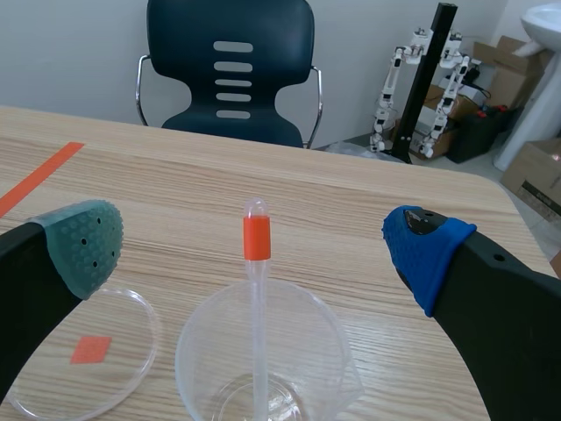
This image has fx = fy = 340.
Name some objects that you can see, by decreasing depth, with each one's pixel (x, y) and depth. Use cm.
1. cardboard box: [442, 146], 178.7 cm
2. cardboard box: [515, 79], 173.0 cm
3. cardboard box: [464, 106], 170.4 cm
4. cardboard box: [534, 176], 155.7 cm
5. dark blue chair: [234, 57], 96.7 cm
6. clear petri dish: [99, 354], 23.0 cm
7. clear plastic beaker: [209, 345], 16.7 cm
8. plastic dropper pipette: [257, 240], 16.0 cm

